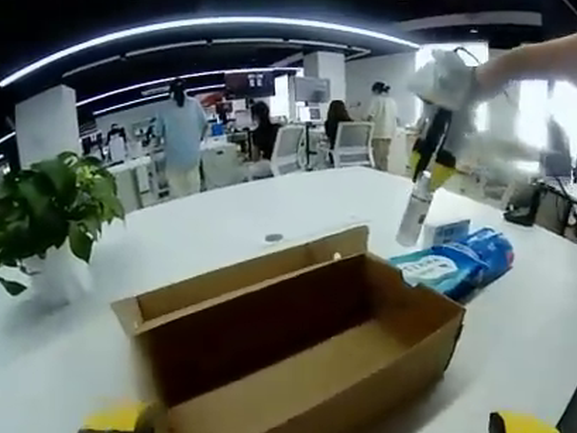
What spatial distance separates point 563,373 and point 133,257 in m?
0.83

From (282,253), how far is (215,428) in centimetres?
30.0

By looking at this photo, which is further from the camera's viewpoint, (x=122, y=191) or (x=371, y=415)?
(x=122, y=191)

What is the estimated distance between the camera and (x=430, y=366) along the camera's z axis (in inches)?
9.07

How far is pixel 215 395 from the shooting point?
0.27 meters

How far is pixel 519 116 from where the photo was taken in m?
3.33

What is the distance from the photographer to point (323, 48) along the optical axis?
5376mm

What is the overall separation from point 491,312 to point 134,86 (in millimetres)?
6588

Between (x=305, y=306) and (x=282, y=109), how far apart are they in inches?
193.98

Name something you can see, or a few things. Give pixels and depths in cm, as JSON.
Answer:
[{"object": "open brown cardboard shoe box", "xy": [281, 367], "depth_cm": 30.2}]

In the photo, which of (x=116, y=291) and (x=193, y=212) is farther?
(x=193, y=212)

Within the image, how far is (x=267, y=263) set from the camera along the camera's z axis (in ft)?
1.55

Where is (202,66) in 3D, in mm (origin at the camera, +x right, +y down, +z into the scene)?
(-1849, -3210, 5541)

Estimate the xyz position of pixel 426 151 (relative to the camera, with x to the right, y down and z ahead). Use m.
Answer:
(0.196, -0.102, 0.395)

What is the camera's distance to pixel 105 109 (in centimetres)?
513.8

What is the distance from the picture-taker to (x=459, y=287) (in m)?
0.36

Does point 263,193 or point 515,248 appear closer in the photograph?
point 515,248

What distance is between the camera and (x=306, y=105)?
3.76 m
